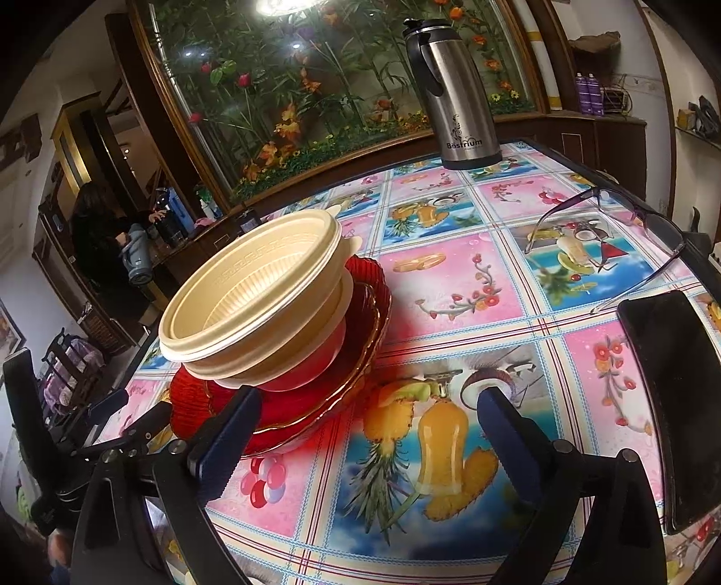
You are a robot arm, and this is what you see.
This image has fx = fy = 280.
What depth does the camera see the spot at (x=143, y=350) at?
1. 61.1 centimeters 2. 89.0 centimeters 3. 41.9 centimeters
3
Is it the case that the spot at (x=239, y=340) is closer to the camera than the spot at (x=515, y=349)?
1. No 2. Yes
2
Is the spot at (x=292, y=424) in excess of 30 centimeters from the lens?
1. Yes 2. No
2
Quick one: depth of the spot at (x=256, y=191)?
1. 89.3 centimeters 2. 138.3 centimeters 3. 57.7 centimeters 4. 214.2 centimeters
2
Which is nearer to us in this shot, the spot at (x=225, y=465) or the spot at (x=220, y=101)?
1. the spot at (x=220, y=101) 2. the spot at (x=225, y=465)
2
